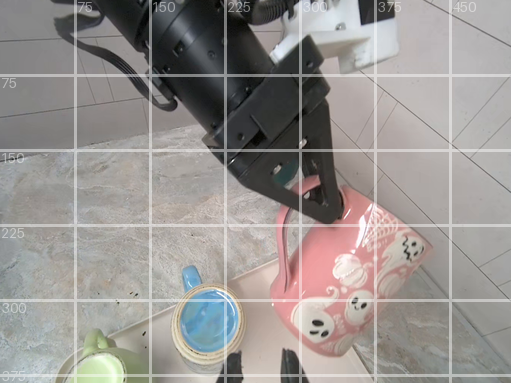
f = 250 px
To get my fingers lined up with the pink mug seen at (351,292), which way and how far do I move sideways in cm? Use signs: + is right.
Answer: 6.9
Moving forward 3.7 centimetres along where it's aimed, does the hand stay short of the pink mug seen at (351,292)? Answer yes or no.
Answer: yes
